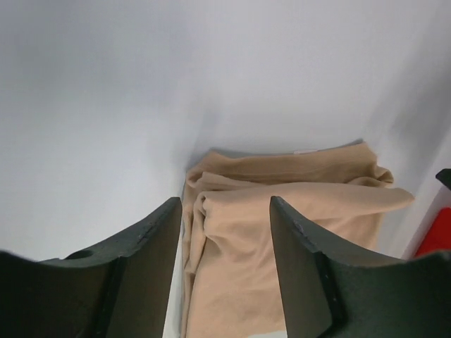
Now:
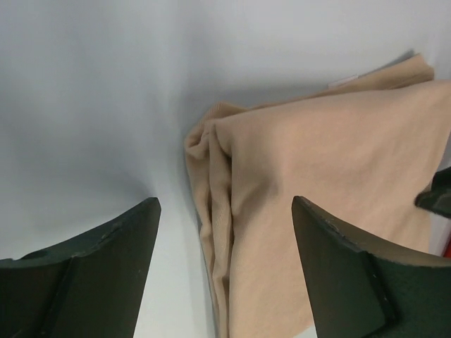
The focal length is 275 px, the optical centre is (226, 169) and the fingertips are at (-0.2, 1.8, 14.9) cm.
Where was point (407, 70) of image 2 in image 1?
[355, 152]
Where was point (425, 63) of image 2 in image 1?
[370, 150]
